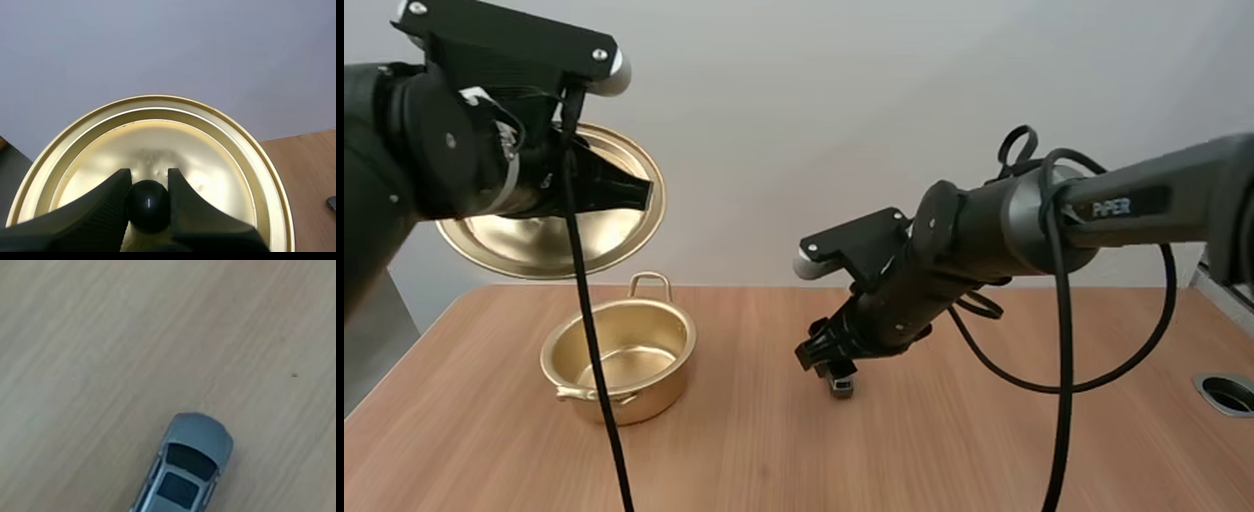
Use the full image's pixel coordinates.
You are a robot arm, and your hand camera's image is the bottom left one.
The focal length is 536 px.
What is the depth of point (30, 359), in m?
0.232
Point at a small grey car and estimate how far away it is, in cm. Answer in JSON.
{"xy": [175, 496], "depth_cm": 19.5}
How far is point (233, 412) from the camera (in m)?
0.229
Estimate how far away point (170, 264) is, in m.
0.249
